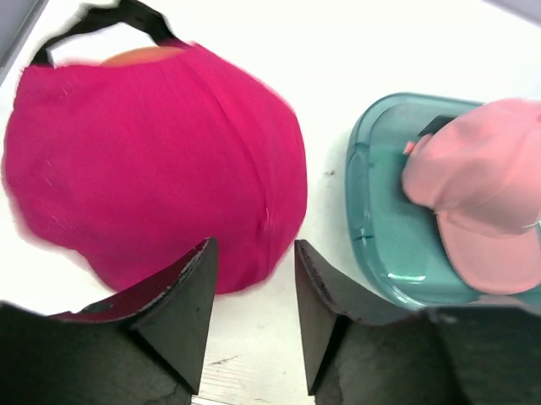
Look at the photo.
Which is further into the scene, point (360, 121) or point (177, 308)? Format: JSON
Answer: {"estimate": "point (360, 121)"}
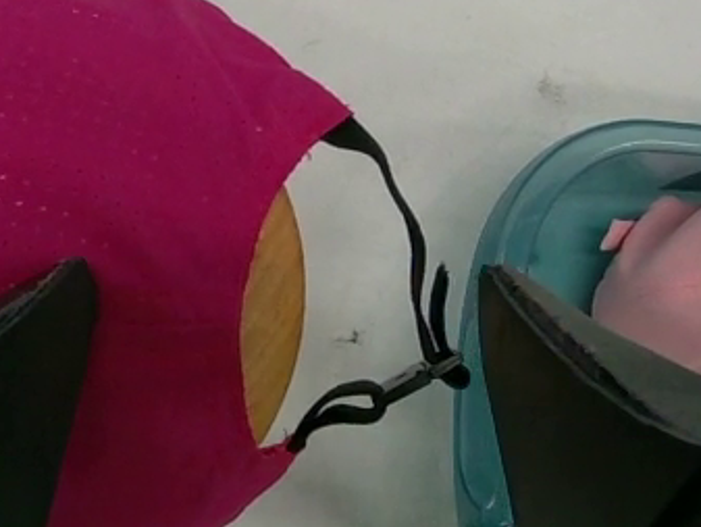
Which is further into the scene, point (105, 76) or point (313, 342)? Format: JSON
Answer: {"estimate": "point (313, 342)"}
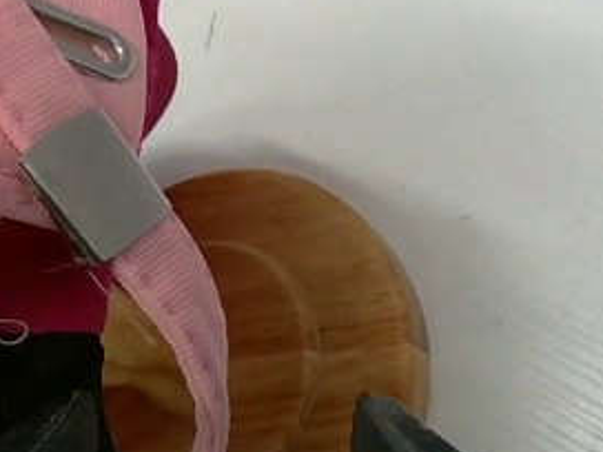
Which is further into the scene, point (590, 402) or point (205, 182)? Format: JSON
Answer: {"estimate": "point (205, 182)"}
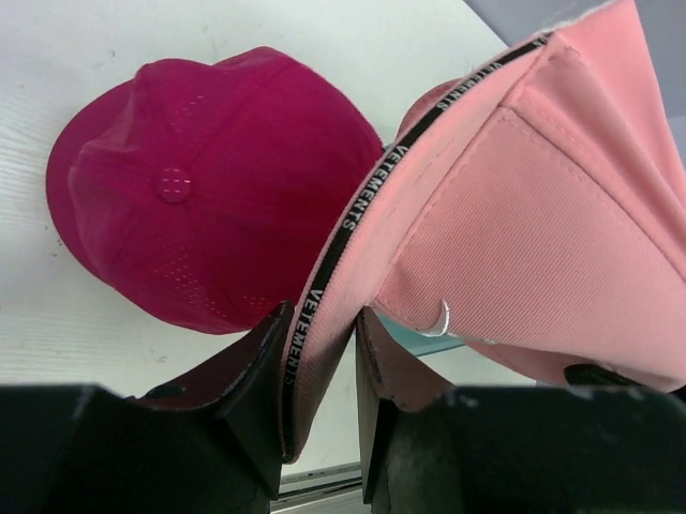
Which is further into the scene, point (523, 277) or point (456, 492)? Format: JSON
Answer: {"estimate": "point (523, 277)"}
